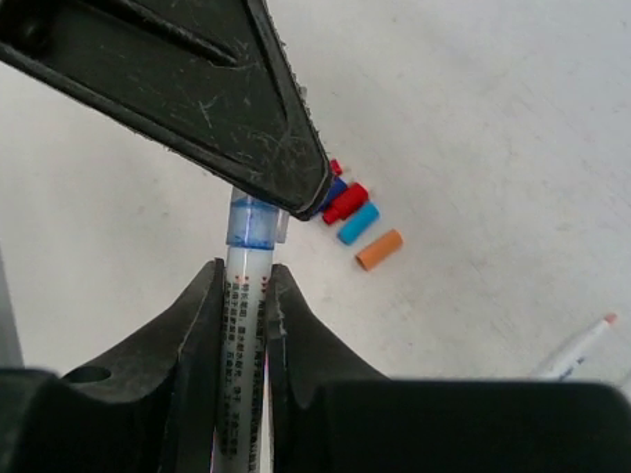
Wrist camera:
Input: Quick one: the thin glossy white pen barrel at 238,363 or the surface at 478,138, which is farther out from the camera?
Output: That would be the surface at 478,138.
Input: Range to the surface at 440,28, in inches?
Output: I'd say 17.4 inches.
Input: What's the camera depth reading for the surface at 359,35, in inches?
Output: Depth: 17.9 inches.
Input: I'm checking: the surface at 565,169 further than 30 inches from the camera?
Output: no
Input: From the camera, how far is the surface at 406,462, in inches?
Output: Estimated at 1.3 inches.
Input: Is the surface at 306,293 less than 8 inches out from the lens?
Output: no
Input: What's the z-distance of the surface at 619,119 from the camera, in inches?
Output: Roughly 14.6 inches from the viewpoint.
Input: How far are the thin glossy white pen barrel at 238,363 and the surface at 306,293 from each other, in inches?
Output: My estimate is 8.9 inches.
